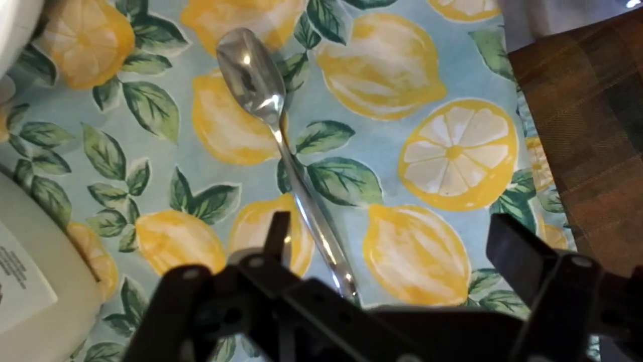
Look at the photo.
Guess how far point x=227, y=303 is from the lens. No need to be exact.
11 cm
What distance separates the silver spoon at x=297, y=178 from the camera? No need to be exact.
27 cm
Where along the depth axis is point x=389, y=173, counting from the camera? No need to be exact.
26 cm
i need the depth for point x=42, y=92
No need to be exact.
30 cm
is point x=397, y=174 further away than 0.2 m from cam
Yes
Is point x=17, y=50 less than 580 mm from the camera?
Yes
